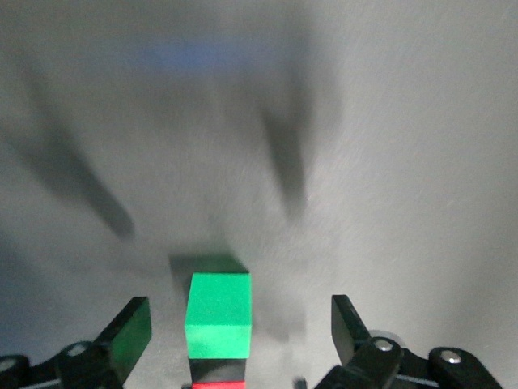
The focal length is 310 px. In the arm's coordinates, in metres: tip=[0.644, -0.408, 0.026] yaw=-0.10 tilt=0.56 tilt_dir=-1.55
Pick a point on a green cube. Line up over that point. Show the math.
Green cube: pixel (219, 325)
Where the gripper would land: (241, 316)
Offset right in the picture ≈ -0.011 m
Offset up in the picture ≈ 0.009 m (measured in the arm's xy plane; from this camera angle, the point appears below the landing spot)
Picture right, in the arm's axes = (cos(yaw), sin(yaw)) = (cos(-0.10), sin(-0.10)) = (0.995, -0.100)
Picture up, in the arm's axes = (-sin(yaw), cos(yaw)) = (0.100, 0.995)
Move = offset right × picture right + offset up × picture up = -0.011 × (0.995, -0.100) + 0.009 × (0.100, 0.995) = (-0.010, 0.010) m
Goal = tip + move = (0.644, -0.408) + (-0.010, 0.010) = (0.634, -0.398) m
Distance to move = √((-0.010)² + 0.010²) = 0.014 m
Lined up before the move (within 0.02 m)? 0.014 < 0.02, so yes
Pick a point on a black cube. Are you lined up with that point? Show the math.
Black cube: pixel (217, 372)
Where the gripper would land: (241, 316)
Offset right in the picture ≈ -0.017 m
Offset up in the picture ≈ -0.042 m
Picture right, in the arm's axes = (cos(yaw), sin(yaw)) = (cos(-0.10), sin(-0.10)) = (0.995, -0.100)
Picture up, in the arm's axes = (-sin(yaw), cos(yaw)) = (0.100, 0.995)
Move = offset right × picture right + offset up × picture up = -0.017 × (0.995, -0.100) + (-0.042) × (0.100, 0.995) = (-0.021, -0.040) m
Goal = tip + move = (0.644, -0.408) + (-0.021, -0.040) = (0.623, -0.448) m
Distance to move = √((-0.021)² + (-0.040)²) = 0.045 m
Lined up (within 0.02 m)? 0.045 ≥ 0.02, so no
